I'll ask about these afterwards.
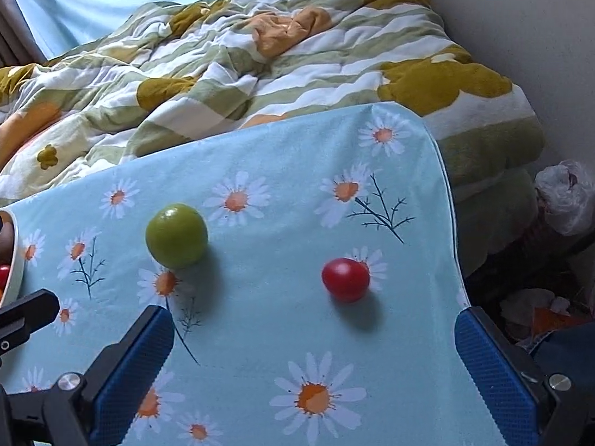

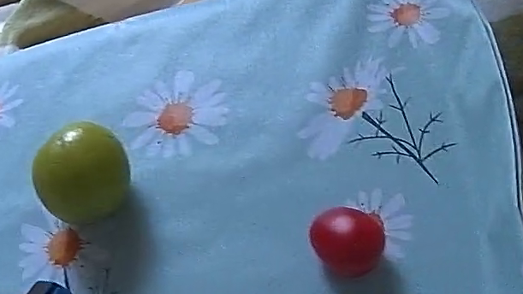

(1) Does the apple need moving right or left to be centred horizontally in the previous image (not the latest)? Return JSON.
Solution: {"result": "right"}
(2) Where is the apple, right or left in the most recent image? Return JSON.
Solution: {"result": "left"}
